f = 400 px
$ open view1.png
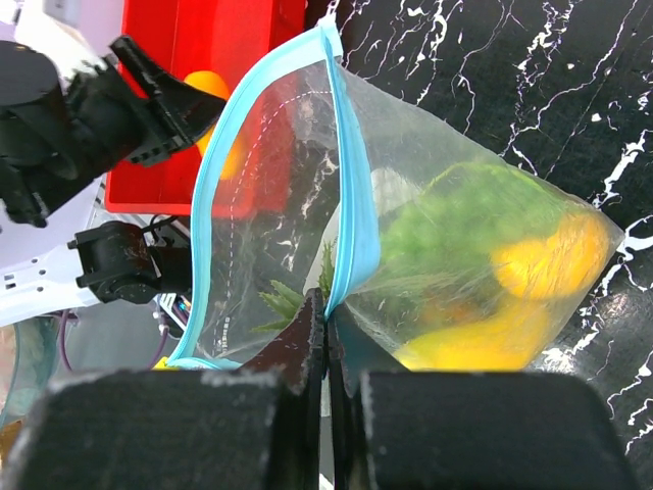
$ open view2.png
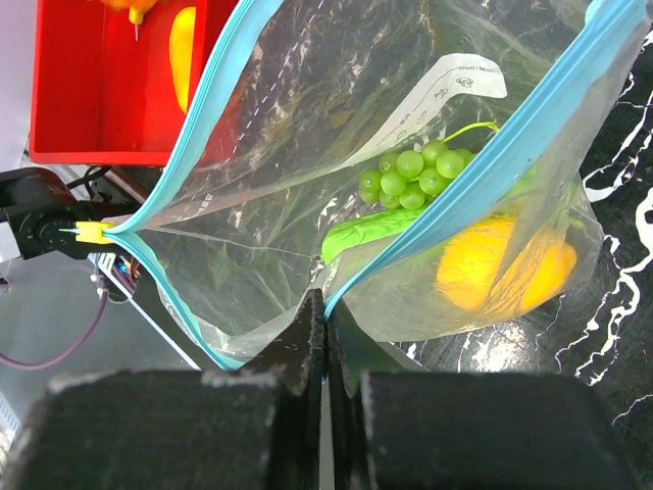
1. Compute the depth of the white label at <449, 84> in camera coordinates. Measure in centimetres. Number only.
33.3
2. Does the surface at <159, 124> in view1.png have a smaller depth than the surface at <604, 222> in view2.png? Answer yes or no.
No.
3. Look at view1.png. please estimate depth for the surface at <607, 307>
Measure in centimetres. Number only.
29.8
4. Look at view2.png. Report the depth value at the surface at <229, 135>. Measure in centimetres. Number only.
43.6
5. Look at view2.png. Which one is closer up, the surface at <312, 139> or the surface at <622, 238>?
surface at <622, 238>
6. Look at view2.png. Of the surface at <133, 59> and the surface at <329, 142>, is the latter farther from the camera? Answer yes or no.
No.
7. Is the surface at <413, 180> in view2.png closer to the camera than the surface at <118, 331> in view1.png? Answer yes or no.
Yes.
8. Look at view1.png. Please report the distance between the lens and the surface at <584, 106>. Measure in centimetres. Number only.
31.4
